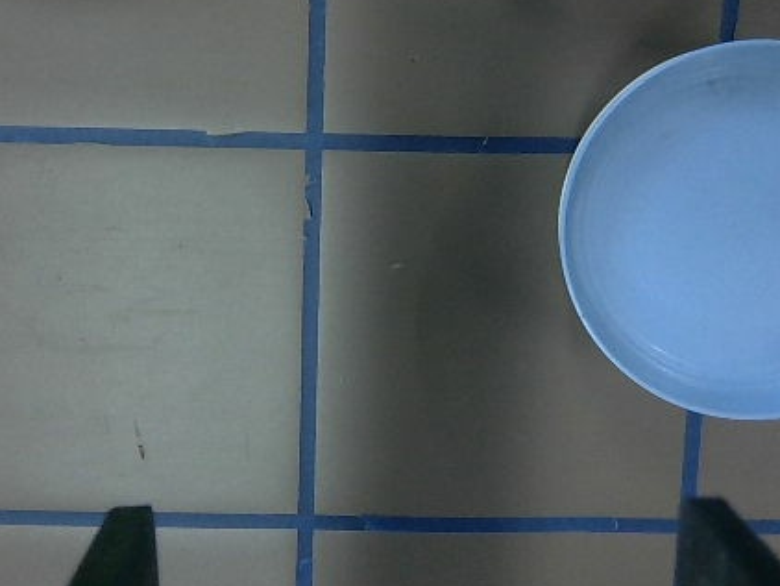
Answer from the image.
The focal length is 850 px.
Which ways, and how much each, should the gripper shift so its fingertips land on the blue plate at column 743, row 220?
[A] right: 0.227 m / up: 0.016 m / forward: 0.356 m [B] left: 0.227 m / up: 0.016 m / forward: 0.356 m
A

